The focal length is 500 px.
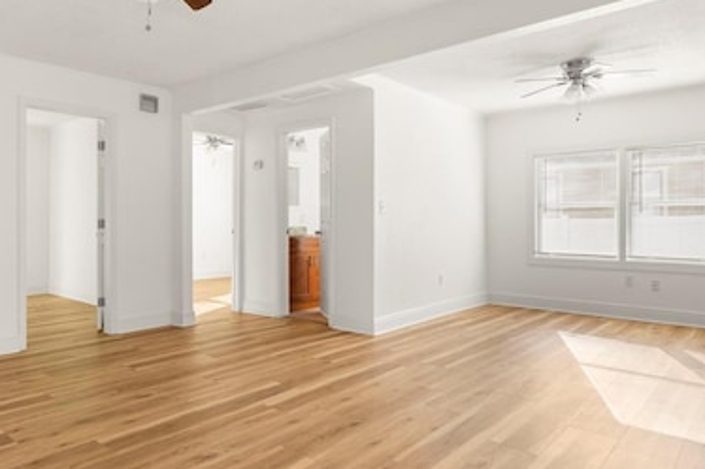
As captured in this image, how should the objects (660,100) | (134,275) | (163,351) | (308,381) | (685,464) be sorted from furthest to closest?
(660,100) → (134,275) → (163,351) → (308,381) → (685,464)

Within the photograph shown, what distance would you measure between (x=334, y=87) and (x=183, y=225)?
2.28 m

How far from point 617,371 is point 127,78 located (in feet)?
17.3

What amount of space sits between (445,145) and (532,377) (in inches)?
135

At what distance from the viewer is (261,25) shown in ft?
12.2

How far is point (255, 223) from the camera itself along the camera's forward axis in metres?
6.40

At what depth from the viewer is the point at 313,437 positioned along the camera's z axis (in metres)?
2.73

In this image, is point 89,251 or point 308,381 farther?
point 89,251

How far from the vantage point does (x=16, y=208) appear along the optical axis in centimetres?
428

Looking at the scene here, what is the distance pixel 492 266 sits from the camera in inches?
297

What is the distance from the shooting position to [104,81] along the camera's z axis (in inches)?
195

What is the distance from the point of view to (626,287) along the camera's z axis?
258 inches

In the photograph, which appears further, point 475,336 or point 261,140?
point 261,140

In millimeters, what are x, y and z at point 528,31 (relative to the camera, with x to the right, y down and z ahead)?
(1087, -1294, 3316)

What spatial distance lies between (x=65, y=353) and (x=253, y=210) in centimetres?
286

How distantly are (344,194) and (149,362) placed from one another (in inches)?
104

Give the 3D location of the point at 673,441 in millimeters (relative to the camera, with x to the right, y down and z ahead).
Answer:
(1684, 1105, 2915)

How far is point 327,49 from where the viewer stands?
411 centimetres

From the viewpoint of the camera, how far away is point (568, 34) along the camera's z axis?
13.9ft

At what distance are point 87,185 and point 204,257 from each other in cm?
316

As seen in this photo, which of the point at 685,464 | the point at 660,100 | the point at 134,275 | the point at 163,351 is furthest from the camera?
the point at 660,100

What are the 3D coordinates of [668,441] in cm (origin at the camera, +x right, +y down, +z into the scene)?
(165, 110, 291)

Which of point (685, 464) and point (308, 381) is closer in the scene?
point (685, 464)
